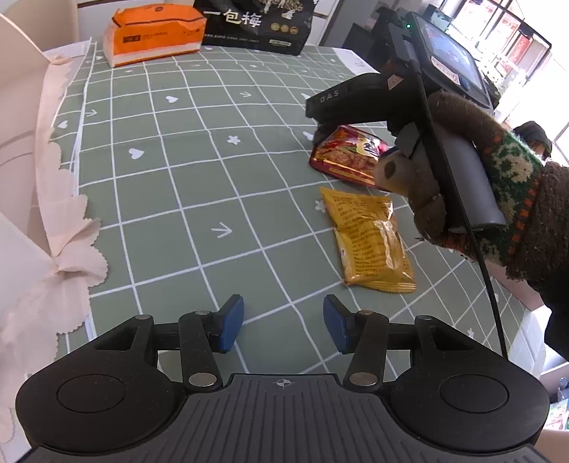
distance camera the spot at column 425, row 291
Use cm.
about 24.3 cm
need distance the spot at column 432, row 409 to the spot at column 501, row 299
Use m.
about 0.369 m
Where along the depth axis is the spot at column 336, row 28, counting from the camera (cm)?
about 242.9 cm
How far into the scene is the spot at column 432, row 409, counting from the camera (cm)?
about 4.5 cm
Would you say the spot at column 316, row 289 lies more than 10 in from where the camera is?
nope
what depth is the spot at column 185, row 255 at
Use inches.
about 7.4 in
